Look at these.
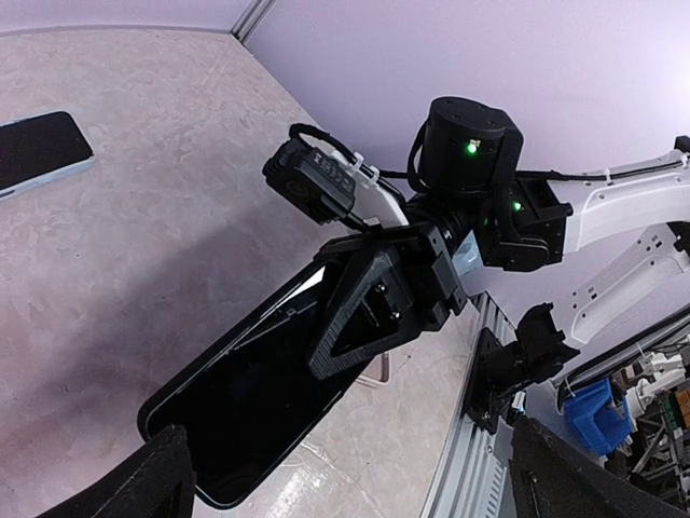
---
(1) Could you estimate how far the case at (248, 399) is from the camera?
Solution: 17.9 centimeters
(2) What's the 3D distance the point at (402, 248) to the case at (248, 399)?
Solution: 12.4 centimeters
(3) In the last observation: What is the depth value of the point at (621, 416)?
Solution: 62.7 centimeters
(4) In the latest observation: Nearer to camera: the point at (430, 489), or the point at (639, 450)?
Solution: the point at (430, 489)
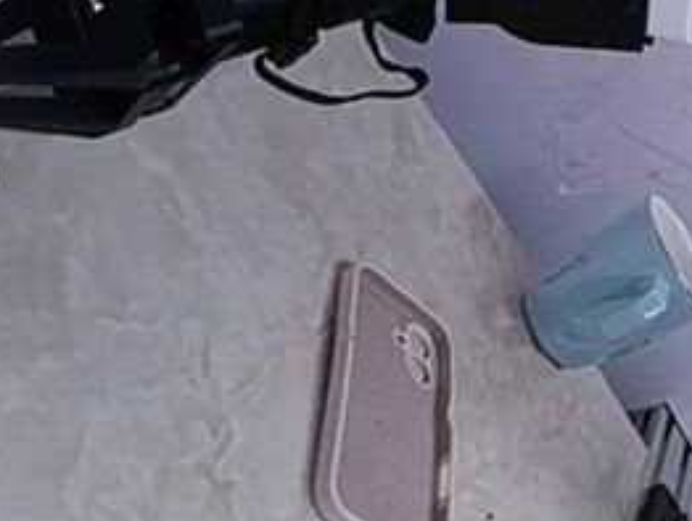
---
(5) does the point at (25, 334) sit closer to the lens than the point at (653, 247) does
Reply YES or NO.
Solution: YES
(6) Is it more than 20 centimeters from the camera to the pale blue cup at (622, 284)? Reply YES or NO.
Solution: YES
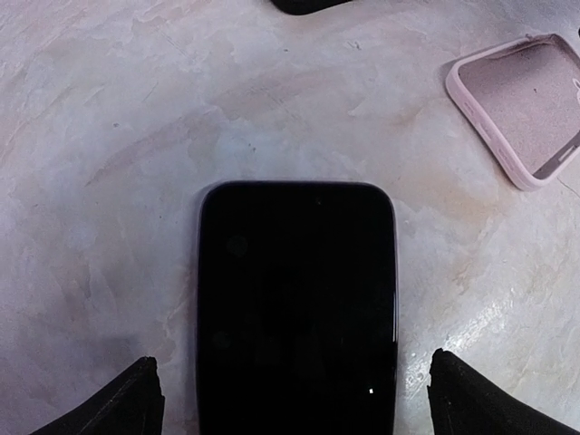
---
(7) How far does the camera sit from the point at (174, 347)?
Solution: 11.0 centimeters
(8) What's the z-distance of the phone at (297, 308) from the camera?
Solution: 10.8 centimeters
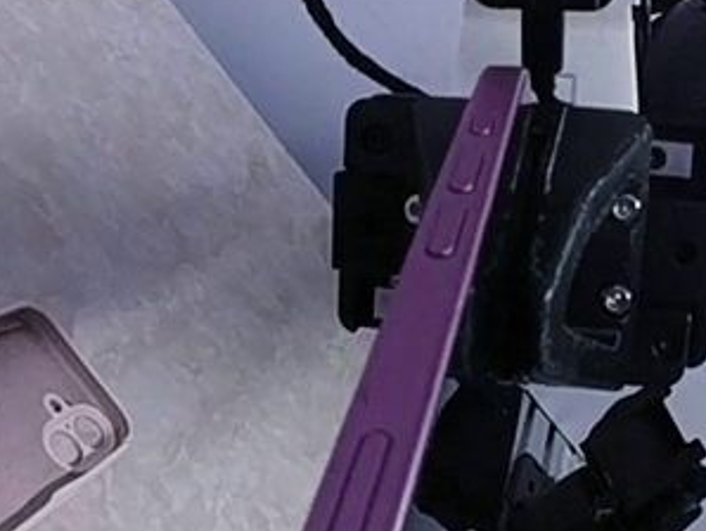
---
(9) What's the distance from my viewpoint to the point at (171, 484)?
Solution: 35.3 centimeters
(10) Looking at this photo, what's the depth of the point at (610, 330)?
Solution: 18.3 centimeters
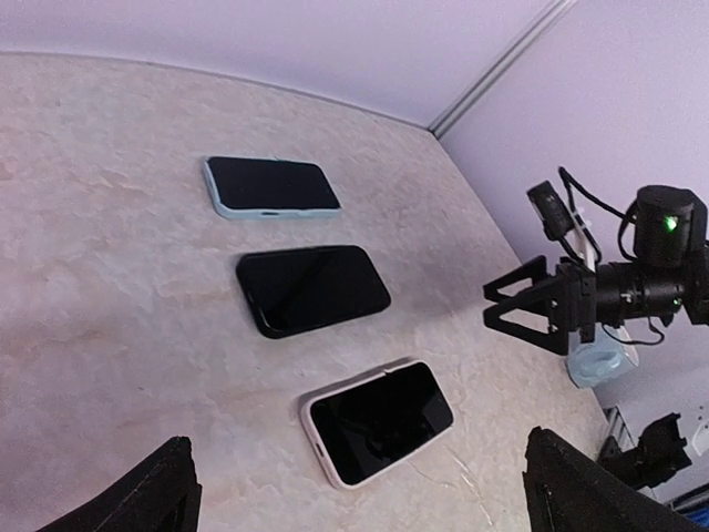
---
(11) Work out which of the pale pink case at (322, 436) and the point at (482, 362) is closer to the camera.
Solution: the pale pink case at (322, 436)
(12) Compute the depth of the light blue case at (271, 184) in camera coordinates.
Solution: 38.7 centimeters
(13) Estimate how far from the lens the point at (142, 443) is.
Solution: 19.8 centimeters
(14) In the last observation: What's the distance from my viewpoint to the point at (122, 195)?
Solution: 28.4 centimeters
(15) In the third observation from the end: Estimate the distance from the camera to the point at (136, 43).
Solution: 14.5 centimeters
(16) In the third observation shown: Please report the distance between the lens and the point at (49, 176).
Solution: 12.5 centimeters
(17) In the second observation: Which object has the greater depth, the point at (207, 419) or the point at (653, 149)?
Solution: the point at (653, 149)
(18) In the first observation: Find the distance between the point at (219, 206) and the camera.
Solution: 37.5 centimeters
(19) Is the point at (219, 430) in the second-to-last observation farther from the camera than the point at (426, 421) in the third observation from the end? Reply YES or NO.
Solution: YES
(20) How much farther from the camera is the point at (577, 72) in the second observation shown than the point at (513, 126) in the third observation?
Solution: 56.5 centimeters
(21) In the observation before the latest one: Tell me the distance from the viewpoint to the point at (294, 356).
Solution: 49.9 centimeters
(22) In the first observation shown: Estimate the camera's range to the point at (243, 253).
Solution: 36.2 centimeters
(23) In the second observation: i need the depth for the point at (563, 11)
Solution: 30.7 centimeters
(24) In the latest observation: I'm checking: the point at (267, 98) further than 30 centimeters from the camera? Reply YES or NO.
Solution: YES
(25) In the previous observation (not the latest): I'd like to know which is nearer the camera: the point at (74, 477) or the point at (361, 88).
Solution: the point at (74, 477)
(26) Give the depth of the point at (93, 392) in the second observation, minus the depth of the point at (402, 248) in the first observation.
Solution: 8.6 centimeters
